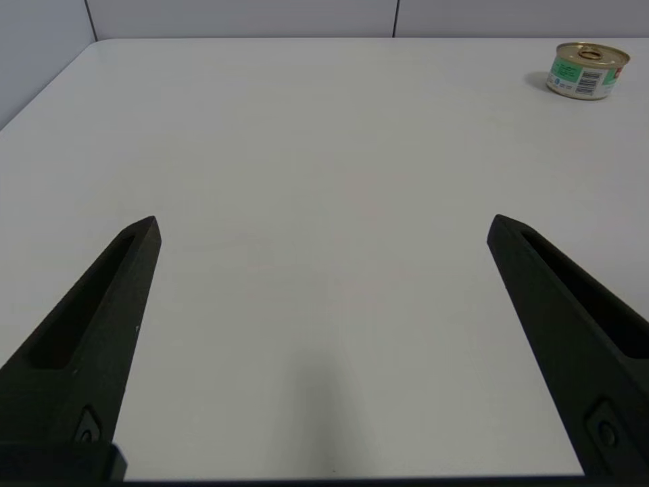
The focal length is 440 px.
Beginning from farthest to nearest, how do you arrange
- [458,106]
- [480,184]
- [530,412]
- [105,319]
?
[458,106] > [480,184] > [530,412] > [105,319]

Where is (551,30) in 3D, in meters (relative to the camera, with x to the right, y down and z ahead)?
(0.305, -0.286, 0.606)

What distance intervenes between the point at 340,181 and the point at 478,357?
162mm

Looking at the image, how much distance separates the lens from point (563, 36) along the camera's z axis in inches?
24.16

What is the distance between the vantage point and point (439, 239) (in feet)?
0.92

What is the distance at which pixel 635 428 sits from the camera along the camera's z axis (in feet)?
0.24

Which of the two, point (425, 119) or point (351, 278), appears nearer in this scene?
point (351, 278)

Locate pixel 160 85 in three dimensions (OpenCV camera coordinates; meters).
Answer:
(-0.170, -0.163, 0.442)

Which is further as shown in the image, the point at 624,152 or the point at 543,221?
the point at 624,152

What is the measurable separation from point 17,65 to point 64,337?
1.403ft

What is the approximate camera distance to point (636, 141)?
393mm

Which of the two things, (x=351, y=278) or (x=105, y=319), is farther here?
(x=351, y=278)

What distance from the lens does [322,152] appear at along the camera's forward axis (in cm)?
35.4

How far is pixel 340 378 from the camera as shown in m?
0.20

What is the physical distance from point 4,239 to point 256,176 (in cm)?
16.9

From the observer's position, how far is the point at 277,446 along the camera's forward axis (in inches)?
6.91

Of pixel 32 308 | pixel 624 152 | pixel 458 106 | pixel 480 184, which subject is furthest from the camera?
pixel 458 106

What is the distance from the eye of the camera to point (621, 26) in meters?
0.61

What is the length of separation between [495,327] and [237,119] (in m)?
0.28

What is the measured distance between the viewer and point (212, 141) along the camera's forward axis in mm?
359

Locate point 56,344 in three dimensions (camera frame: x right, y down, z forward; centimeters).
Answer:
(-5.0, 1.9, 7.7)

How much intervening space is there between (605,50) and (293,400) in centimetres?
48.0

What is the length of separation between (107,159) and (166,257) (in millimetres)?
131
